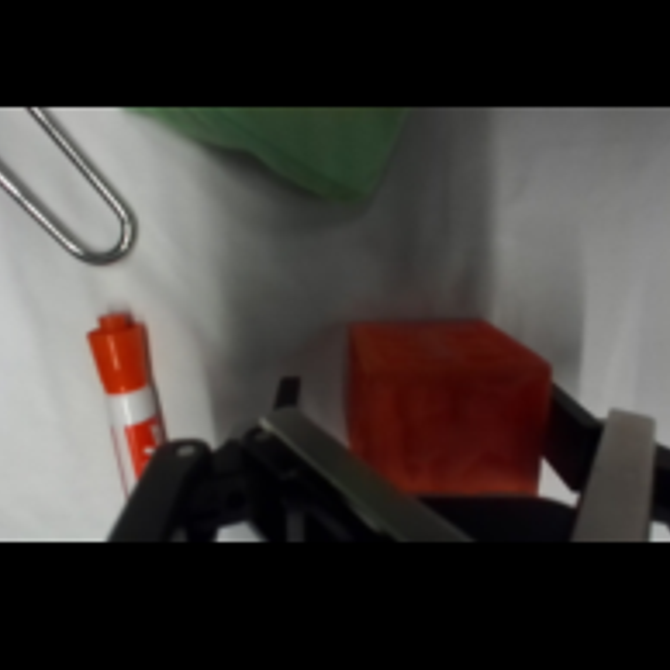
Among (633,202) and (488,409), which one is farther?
(633,202)

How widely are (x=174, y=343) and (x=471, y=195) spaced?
4.99 inches

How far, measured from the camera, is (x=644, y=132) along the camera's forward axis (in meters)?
0.151

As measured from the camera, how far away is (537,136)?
5.89 inches

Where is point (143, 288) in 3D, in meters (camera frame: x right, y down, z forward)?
(-0.073, -0.018, 0.158)

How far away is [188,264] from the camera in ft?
0.513

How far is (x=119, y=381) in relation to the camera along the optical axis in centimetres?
15.3

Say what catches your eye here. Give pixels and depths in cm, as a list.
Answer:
- darker green block (288, 146): 12.1 cm
- thin red-and-white stick (122, 395): 15.5 cm
- red cube (447, 405): 12.3 cm

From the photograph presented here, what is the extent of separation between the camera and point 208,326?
0.163 metres

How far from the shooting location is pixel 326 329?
16.5 centimetres

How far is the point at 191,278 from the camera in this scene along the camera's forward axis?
0.158 meters

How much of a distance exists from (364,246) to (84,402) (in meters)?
0.129

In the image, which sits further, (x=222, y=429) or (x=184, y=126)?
(x=222, y=429)

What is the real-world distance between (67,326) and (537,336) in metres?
0.185

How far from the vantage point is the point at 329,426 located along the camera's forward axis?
17.6 cm

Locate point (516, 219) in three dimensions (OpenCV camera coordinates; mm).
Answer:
(68, -43, 157)

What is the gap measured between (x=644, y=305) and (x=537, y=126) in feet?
0.272
